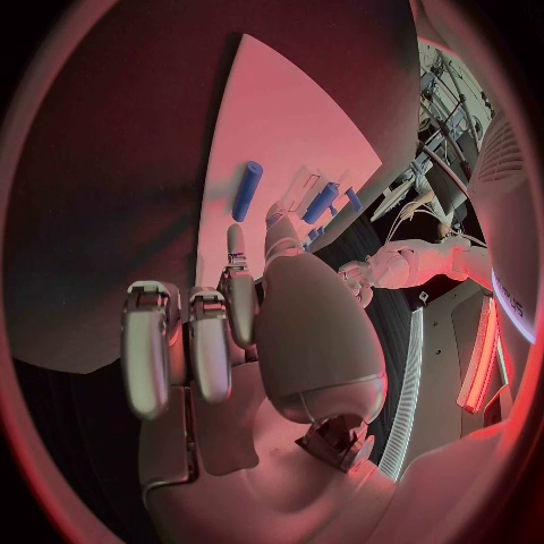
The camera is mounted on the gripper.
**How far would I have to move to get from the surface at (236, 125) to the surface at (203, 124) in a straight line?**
0.023 meters.

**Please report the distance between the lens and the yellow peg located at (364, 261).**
I don't see the yellow peg anywhere in the frame.

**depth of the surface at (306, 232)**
0.354 meters.

